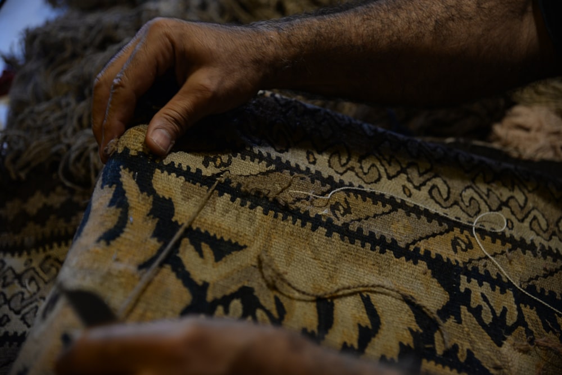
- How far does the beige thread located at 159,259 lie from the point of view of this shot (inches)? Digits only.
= 16.6
